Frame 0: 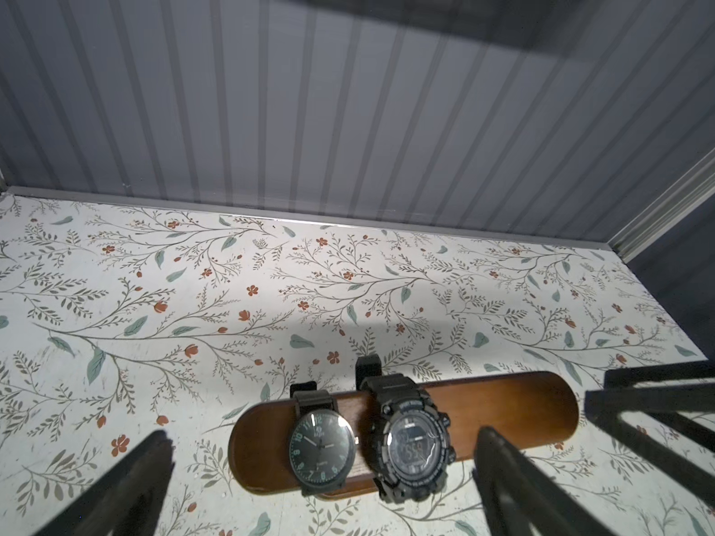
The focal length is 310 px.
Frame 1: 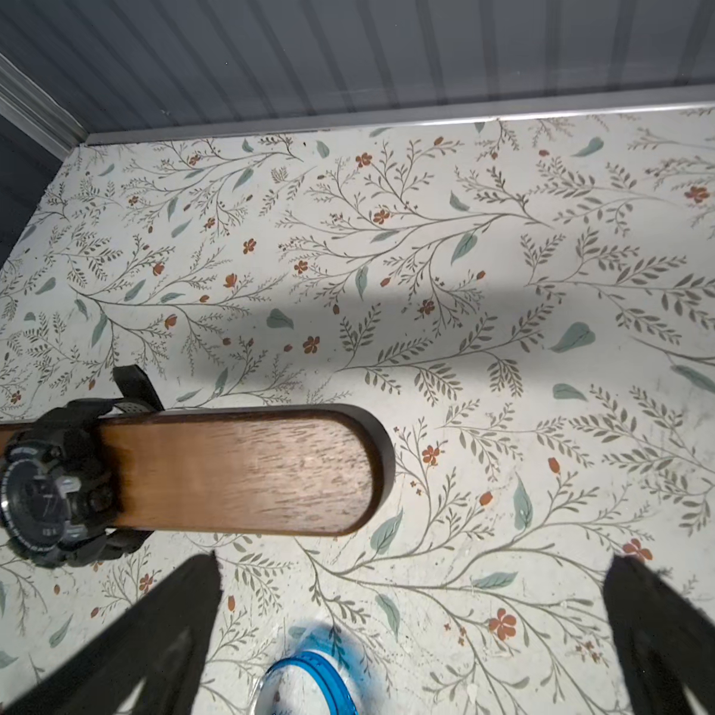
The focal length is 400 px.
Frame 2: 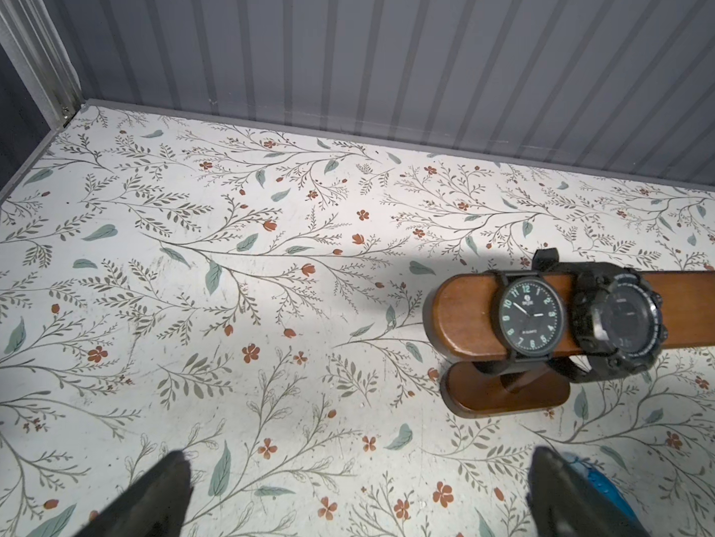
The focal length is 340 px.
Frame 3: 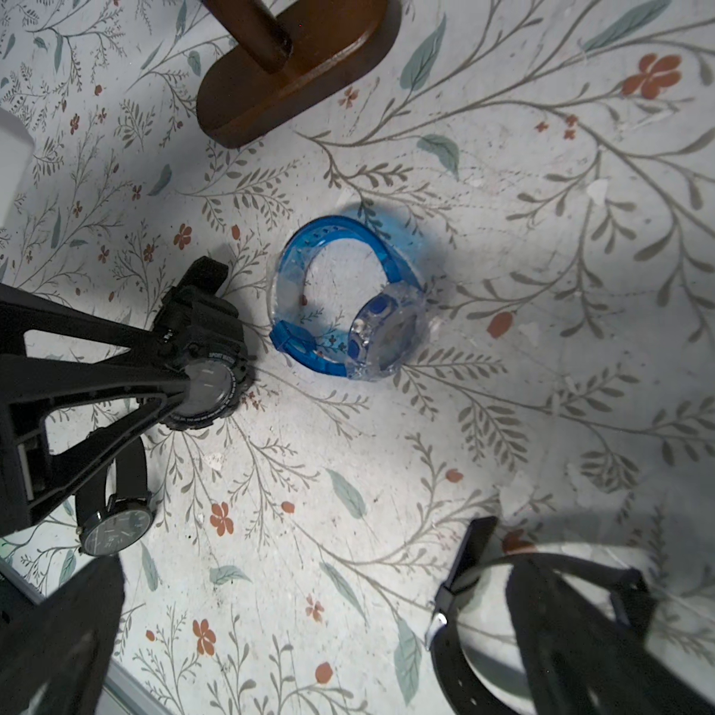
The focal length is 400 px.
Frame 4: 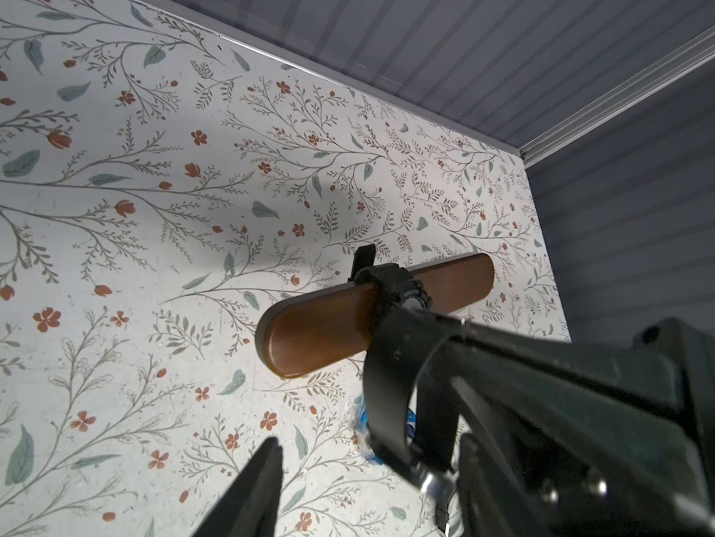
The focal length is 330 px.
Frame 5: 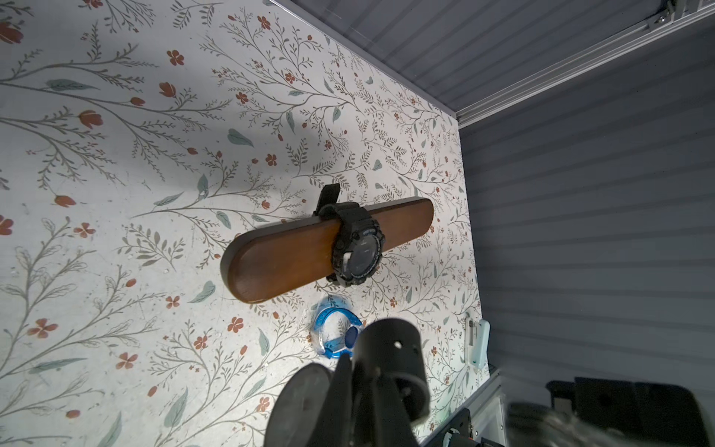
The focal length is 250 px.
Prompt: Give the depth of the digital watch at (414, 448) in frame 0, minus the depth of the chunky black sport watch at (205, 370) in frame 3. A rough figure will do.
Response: -0.03 metres

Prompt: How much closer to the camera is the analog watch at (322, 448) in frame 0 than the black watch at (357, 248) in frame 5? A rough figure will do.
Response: 0.03 metres

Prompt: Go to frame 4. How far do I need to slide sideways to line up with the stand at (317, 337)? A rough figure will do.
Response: Left by 0.03 metres

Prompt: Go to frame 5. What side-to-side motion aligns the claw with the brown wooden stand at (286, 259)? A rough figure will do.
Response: Left by 0.05 metres

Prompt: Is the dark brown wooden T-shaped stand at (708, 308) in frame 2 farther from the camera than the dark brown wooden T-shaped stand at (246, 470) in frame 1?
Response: Yes

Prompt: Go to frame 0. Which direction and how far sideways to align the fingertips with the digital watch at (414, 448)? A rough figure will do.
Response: Right by 0.06 metres

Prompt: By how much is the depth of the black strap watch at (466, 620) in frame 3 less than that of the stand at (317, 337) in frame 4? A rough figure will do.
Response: 0.05 metres

